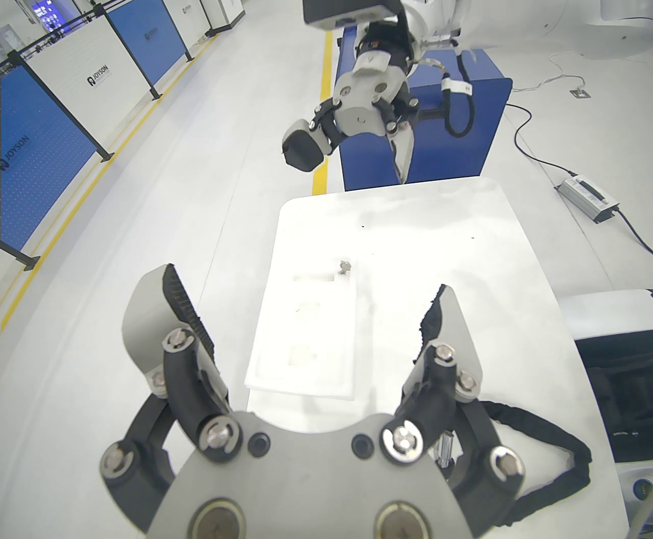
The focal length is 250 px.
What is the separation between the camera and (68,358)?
54.18 inches

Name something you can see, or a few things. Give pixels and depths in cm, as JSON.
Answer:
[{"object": "white tray", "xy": [306, 333], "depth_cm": 48.5}]

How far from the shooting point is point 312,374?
0.437 metres

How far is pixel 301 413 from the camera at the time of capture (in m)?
0.436

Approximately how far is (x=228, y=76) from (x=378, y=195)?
3735mm

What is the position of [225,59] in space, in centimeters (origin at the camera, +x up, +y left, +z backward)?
(334.4, 136.0, -363.9)

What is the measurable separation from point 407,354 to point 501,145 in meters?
1.799

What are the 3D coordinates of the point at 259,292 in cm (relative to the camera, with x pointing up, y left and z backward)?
(-10.3, 28.6, -132.7)

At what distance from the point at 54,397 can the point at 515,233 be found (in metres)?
2.205

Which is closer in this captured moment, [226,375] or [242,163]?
[226,375]

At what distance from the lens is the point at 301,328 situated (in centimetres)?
49.3

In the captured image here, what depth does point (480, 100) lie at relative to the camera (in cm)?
53.3

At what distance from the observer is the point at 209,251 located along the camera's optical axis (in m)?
1.565

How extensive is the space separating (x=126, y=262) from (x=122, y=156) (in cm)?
176.2

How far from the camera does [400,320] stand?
48.8cm

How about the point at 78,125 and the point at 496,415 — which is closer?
the point at 496,415

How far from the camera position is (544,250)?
1.110m
